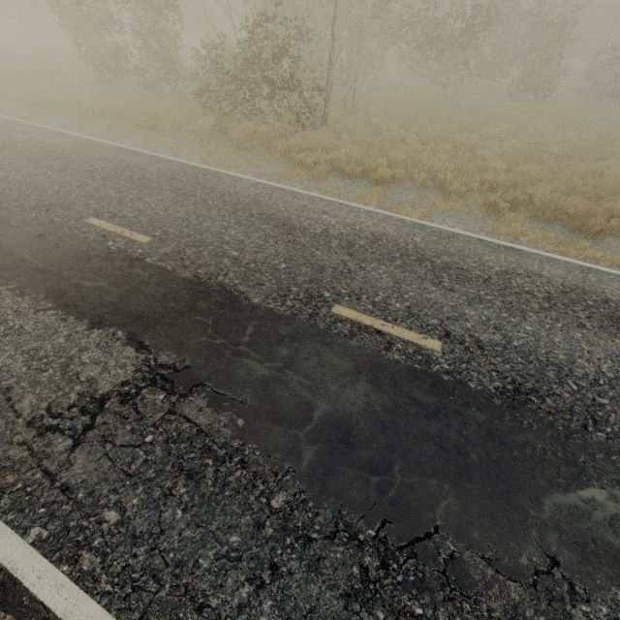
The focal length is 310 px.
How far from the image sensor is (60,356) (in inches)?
143

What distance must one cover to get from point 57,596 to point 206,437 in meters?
1.40

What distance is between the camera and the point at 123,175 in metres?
7.44

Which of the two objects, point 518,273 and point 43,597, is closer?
point 43,597

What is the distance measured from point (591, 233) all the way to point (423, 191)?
3.81 metres

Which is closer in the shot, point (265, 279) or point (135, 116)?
point (265, 279)

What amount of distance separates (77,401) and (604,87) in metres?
30.7

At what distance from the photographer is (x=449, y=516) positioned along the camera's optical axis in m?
2.64

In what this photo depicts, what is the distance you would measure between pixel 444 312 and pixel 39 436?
4930 millimetres

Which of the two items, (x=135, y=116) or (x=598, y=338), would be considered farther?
(x=135, y=116)

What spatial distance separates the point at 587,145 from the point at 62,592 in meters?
18.1

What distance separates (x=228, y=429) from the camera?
3.10 meters

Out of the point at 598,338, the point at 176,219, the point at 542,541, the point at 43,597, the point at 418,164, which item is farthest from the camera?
the point at 418,164

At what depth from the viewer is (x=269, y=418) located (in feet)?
10.5

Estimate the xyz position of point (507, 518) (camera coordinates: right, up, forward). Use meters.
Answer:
(1.68, -1.78, 2.65)

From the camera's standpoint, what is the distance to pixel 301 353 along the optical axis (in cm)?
380

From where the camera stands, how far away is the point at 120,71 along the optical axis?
50.3 ft

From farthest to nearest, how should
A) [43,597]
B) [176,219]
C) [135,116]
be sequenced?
[135,116] > [176,219] > [43,597]

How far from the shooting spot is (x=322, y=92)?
1184cm

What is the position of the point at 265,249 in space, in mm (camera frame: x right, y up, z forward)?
(-770, 1057, 5414)

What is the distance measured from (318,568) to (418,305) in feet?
11.0

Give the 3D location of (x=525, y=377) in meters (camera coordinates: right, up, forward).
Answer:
(2.57, -0.80, 3.70)

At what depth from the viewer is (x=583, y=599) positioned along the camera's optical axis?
2307 millimetres
